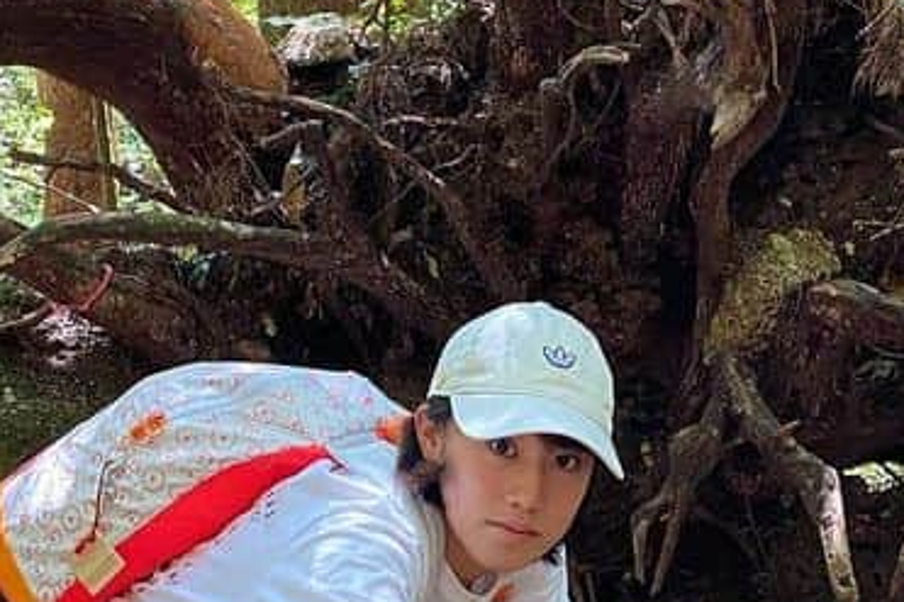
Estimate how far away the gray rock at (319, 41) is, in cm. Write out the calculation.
Opposite edges: (272, 43), (364, 33)
Physical size ≈ 22.7 cm
Size in pixels = √((364 - 272)² + (43 - 33)²) = 93 px
Focal length ≈ 1510 px
Depth = focal length × physical size / size in pixels = 1510 × 22.7 / 93 = 368.6 cm
